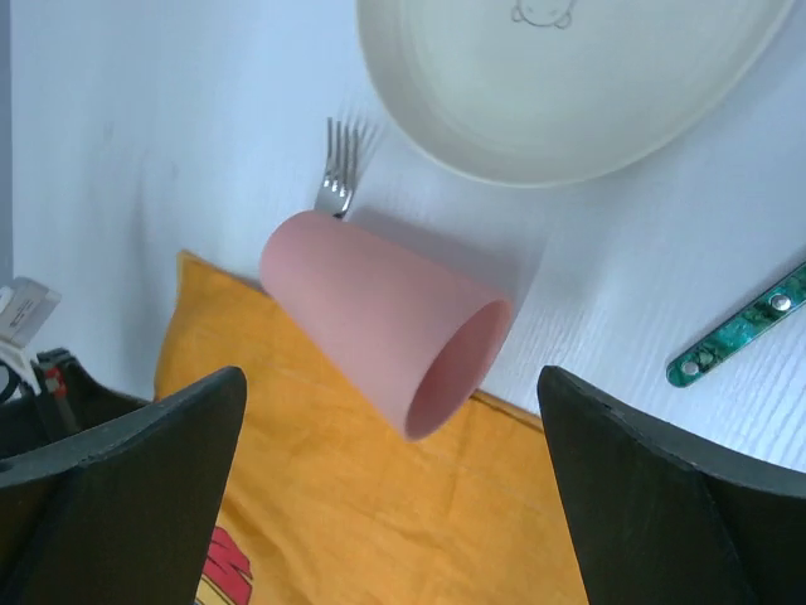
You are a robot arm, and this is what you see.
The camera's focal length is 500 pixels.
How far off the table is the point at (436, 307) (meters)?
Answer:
Its height is 0.069 m.
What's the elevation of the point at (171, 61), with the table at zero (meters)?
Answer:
It's 0.000 m up.
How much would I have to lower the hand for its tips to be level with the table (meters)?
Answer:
I'd estimate 0.140 m.
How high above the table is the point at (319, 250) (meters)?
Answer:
Its height is 0.054 m.
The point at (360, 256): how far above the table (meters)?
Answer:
Its height is 0.054 m.
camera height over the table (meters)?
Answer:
The camera is at 0.262 m.
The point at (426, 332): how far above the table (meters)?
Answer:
It's 0.078 m up.
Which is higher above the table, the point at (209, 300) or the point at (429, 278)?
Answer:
The point at (429, 278) is higher.
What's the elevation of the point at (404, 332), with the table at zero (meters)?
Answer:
It's 0.079 m up.
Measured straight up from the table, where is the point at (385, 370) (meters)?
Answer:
Its height is 0.083 m.
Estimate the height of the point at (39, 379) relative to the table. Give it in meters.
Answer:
It's 0.112 m up.
